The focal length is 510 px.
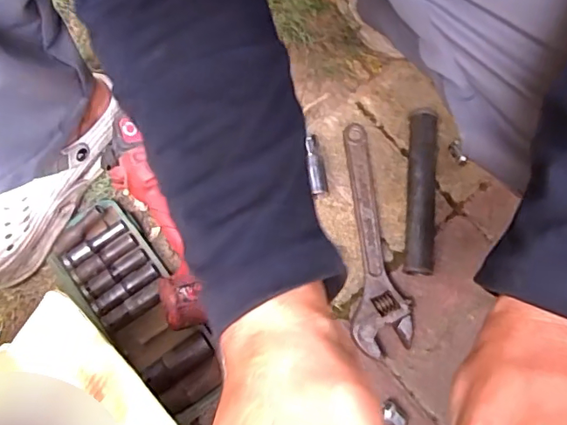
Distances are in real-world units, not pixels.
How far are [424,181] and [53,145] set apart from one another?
41.5 centimetres

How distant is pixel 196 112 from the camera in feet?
0.82

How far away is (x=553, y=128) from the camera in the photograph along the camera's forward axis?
253 millimetres

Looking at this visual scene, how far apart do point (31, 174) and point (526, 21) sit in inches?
18.18

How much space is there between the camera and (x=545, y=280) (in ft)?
0.72

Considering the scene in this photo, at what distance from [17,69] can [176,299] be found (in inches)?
10.04

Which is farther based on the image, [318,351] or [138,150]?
[138,150]

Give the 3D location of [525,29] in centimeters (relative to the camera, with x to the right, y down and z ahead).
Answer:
(17.8, -13.5, 38.1)

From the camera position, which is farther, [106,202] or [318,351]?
[106,202]

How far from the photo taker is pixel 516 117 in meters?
0.41

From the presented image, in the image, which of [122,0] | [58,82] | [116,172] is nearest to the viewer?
[122,0]

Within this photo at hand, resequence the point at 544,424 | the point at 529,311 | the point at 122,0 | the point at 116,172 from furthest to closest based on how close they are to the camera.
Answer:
the point at 116,172 → the point at 122,0 → the point at 529,311 → the point at 544,424

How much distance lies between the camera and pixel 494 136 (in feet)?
1.38

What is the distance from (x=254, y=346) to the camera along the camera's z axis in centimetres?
19.9

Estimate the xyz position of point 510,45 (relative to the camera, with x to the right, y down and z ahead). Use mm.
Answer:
(171, -125, 389)

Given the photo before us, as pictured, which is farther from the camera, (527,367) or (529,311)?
(529,311)

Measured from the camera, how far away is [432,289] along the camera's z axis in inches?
24.07

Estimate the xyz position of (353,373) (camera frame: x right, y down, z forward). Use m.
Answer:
(0.025, 0.059, 0.188)

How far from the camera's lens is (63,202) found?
600 mm

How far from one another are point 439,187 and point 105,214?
0.41m

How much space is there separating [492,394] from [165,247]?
476 millimetres

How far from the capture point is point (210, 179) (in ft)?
0.77
